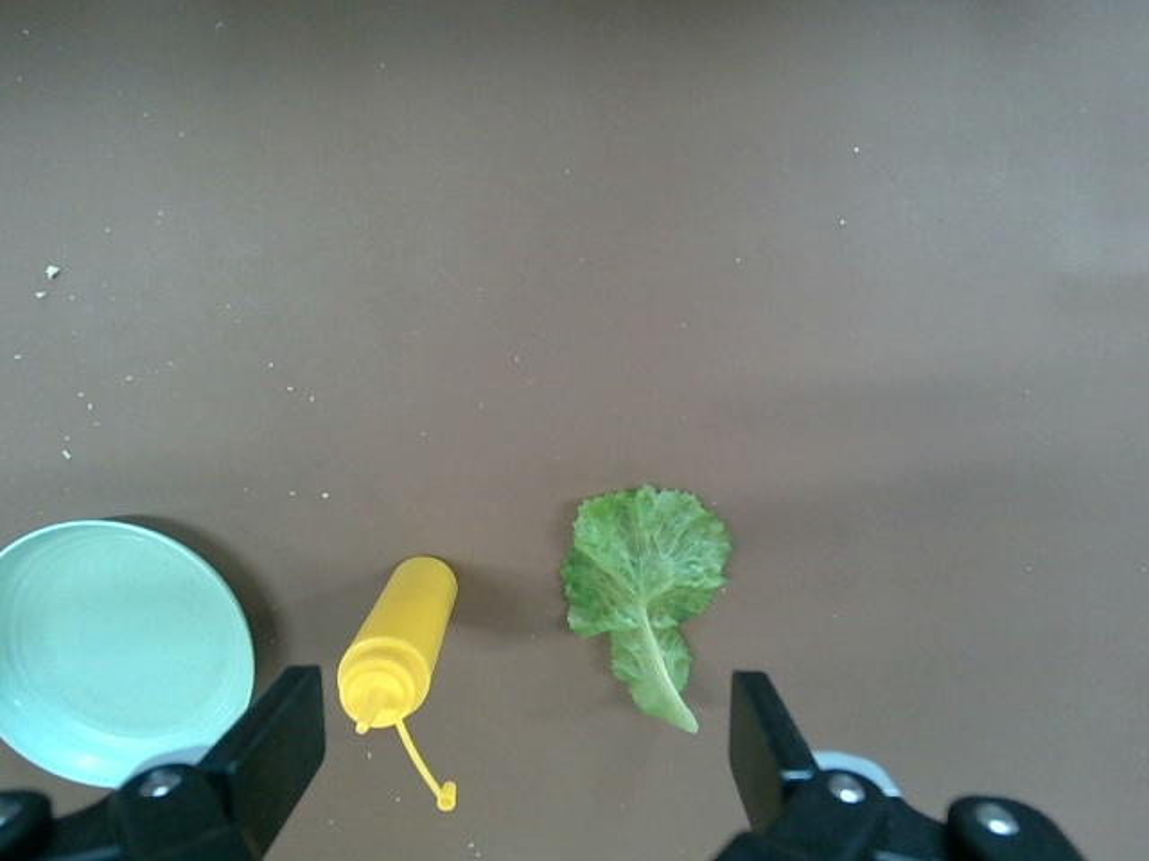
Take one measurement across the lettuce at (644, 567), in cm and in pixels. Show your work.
Real size ~ 13.8 cm
Edge pixels: (624, 681), (659, 490)
Size in pixels = sqrt((659 - 624)**2 + (681 - 490)**2) = 194 px
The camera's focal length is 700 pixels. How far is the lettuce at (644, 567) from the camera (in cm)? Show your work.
Depth = focal length * real size / size in pixels = 700 * 13.8 / 194 = 49.8 cm
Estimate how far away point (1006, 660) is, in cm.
50.9
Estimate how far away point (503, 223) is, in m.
0.452
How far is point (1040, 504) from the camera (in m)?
0.489
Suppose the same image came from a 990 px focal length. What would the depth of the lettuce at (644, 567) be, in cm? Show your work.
Depth = focal length * real size / size in pixels = 990 * 13.8 / 194 = 70.4 cm
